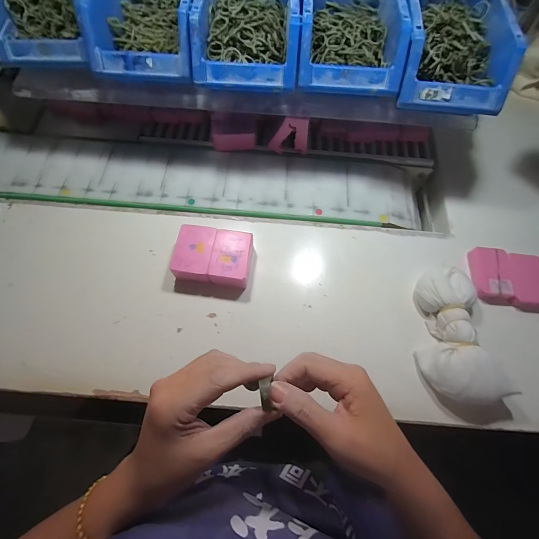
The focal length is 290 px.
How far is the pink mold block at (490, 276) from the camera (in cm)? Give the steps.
Edge pixels: (485, 247), (495, 304)
True size ~ 7.9 cm
Size in pixels = sqrt((495 - 485)**2 + (304 - 247)**2) = 58 px
Depth = focal length * true size / size in pixels = 290 * 7.9 / 58 = 39.5 cm
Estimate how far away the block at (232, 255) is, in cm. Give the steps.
Edge pixels: (235, 230), (225, 285)
True size ~ 7.5 cm
Size in pixels = sqrt((235 - 225)**2 + (285 - 230)**2) = 56 px
Depth = focal length * true size / size in pixels = 290 * 7.5 / 56 = 38.8 cm
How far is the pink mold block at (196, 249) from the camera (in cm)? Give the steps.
Edge pixels: (196, 225), (187, 280)
True size ~ 7.5 cm
Size in pixels = sqrt((196 - 187)**2 + (280 - 225)**2) = 56 px
Depth = focal length * true size / size in pixels = 290 * 7.5 / 56 = 38.8 cm
